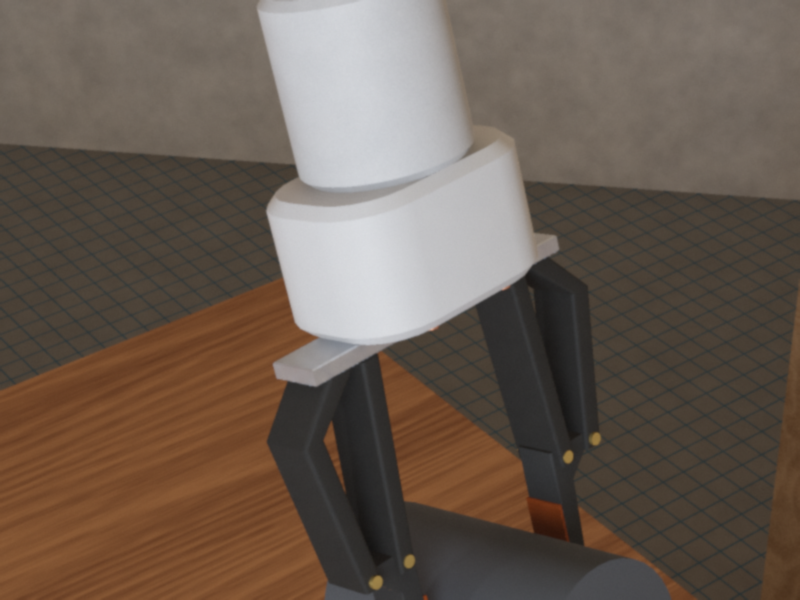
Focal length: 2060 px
Question: quick check: the surface at 770,281 or the surface at 297,404 closer to cam?
Answer: The surface at 297,404

Question: i need the depth for the surface at 458,225
In millimeters, please.
Answer: 651 mm

Question: depth from camera for the surface at 305,33
In millimeters, please.
Answer: 628 mm

Question: What's the distance to the surface at 348,39 from the camera position, in millimeters?
Answer: 625 mm

Question: Report the depth value at the surface at 497,133. In millimeters, please.
Answer: 674 mm

Question: depth from camera for the surface at 481,201
In millimeters, please.
Answer: 657 mm

Question: Work out how far the surface at 481,201 is from the surface at 297,404. In millimeters, please.
Answer: 87 mm

